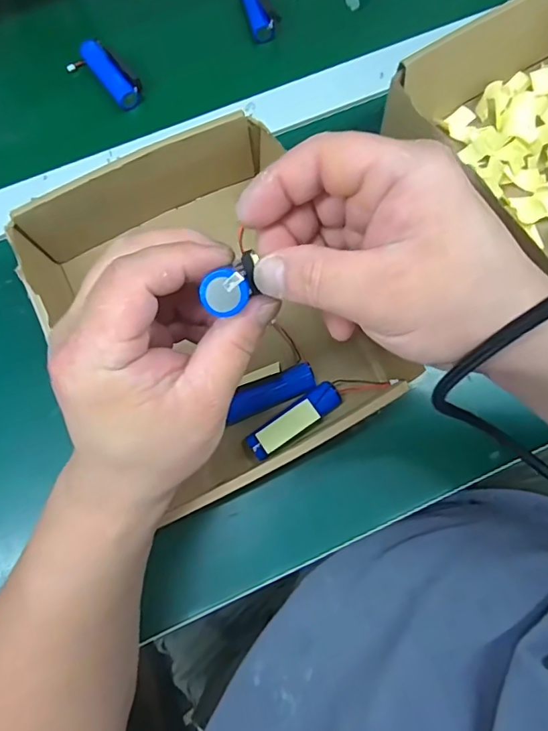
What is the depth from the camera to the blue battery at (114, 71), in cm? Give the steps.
Edge pixels: (85, 40), (137, 106)
True size across the line of sight: about 6.9 cm
Size in pixels = sqrt((137 - 85)^2 + (106 - 40)^2) = 84 px
Focal length: about 490 px
Depth = focal length * true size / size in pixels = 490 * 6.9 / 84 = 40.2 cm
